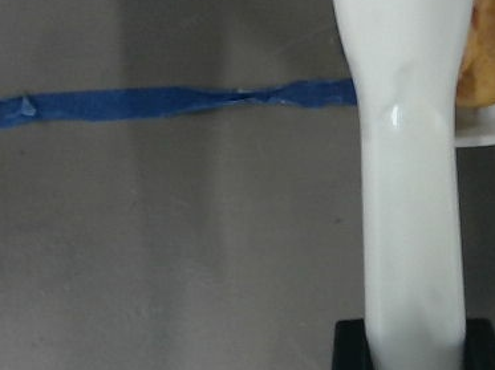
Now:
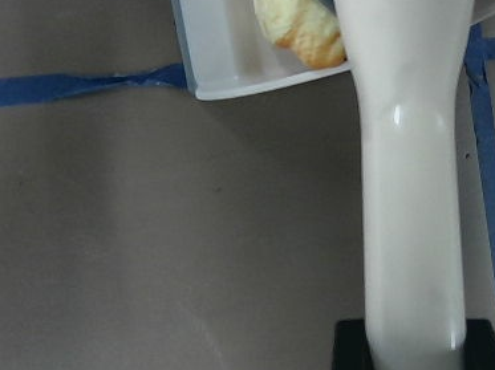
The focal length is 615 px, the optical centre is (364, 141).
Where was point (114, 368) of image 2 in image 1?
out of view
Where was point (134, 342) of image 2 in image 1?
out of view
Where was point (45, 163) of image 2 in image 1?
[160, 183]
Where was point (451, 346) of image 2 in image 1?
moved
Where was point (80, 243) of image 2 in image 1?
[191, 271]
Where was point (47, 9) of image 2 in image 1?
[170, 15]
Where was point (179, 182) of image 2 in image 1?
[298, 210]
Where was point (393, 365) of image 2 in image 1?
moved
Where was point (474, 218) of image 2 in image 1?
out of view
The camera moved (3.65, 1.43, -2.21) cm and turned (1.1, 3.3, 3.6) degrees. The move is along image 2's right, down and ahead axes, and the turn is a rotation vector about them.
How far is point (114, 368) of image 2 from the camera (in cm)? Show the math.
Same point in image 1: out of view, so can't triangulate
Depth by eye ≈ 22.4 cm
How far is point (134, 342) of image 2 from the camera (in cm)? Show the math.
Same point in image 1: out of view, so can't triangulate
Depth by eye ≈ 22.6 cm
